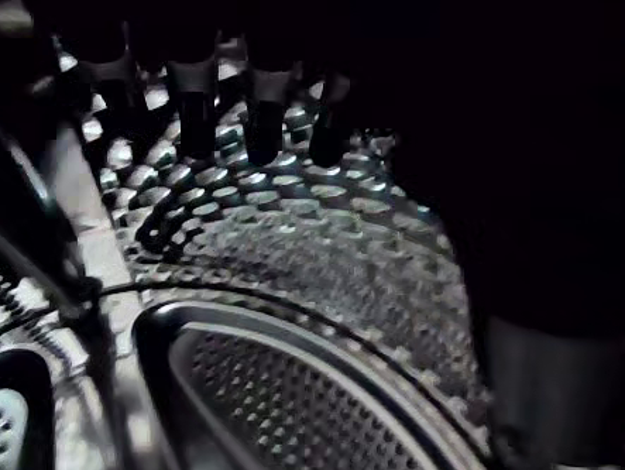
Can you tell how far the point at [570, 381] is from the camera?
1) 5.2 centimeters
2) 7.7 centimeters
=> 2) 7.7 centimeters
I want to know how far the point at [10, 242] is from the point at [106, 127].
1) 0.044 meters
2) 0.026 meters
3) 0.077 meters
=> 3) 0.077 meters
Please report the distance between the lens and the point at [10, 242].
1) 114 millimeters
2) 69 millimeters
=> 1) 114 millimeters
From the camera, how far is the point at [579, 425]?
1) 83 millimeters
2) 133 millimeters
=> 1) 83 millimeters
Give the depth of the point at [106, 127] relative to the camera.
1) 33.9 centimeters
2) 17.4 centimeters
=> 2) 17.4 centimeters
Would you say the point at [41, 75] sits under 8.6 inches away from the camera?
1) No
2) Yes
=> 2) Yes
